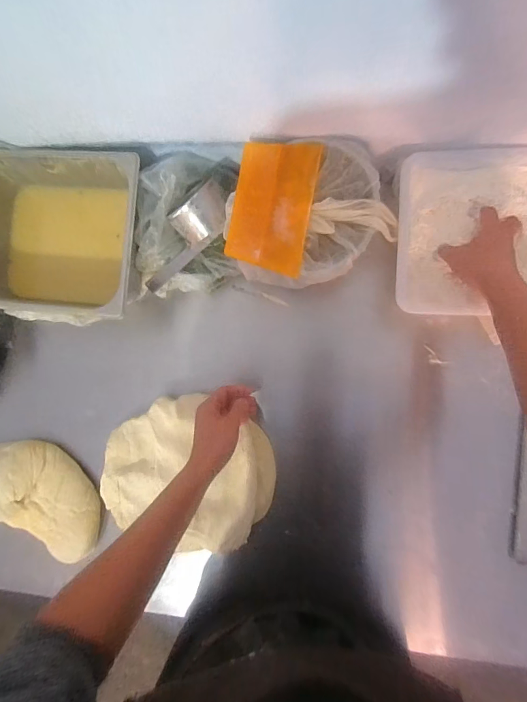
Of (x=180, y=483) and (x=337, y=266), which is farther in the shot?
(x=337, y=266)

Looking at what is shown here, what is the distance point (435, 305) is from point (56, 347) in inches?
29.10

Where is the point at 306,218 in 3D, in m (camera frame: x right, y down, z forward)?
(0.063, -0.195, 0.557)

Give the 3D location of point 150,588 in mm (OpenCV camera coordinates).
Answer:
(-136, 285, 456)

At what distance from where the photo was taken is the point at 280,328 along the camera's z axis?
114.6cm

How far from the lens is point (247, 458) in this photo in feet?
2.12

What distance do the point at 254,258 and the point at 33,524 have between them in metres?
0.66

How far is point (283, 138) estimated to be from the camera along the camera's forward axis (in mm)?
566

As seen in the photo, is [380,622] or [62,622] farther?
[380,622]

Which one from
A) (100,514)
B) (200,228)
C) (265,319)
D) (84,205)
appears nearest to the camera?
(200,228)

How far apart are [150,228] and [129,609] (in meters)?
0.52

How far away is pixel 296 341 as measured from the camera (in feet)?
3.75

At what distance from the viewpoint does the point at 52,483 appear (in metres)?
0.71

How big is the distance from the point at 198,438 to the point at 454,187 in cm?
53.7

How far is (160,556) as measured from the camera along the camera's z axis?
464 millimetres

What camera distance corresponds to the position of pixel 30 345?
2.636ft

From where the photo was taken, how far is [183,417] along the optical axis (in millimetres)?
663

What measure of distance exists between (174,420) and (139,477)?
124mm

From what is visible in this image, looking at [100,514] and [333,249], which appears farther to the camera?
[100,514]

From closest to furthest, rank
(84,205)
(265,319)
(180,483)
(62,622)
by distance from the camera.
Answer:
(62,622) → (180,483) → (84,205) → (265,319)

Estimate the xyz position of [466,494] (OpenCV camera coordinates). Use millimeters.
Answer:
(366, 260, 687)

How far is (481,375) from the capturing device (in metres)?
0.64

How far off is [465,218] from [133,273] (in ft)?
1.83
